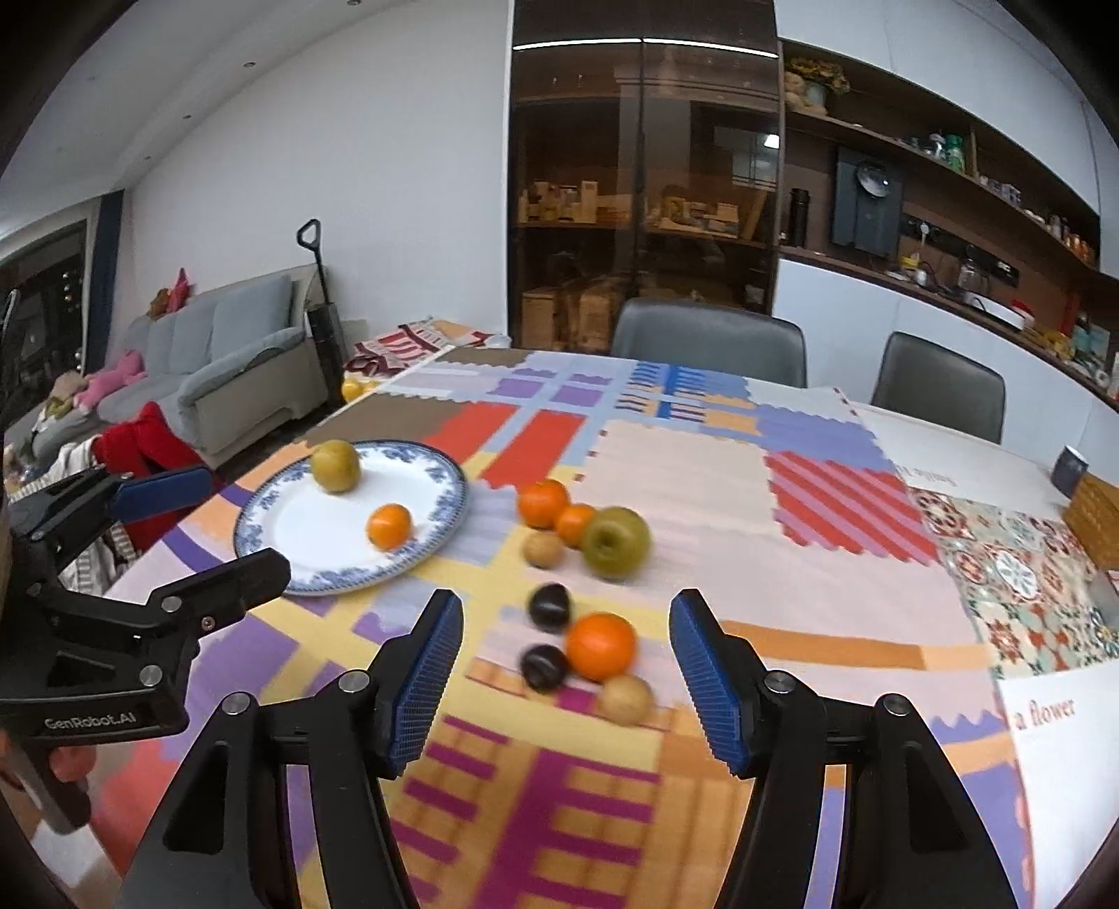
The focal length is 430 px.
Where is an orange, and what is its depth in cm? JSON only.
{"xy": [600, 645], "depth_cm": 21.3}
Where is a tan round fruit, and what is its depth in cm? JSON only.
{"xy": [336, 465], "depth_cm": 34.7}
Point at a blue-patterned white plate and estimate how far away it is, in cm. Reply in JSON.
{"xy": [316, 528], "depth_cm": 32.1}
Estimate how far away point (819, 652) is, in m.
0.234
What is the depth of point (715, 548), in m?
0.323
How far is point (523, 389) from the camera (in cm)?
59.8
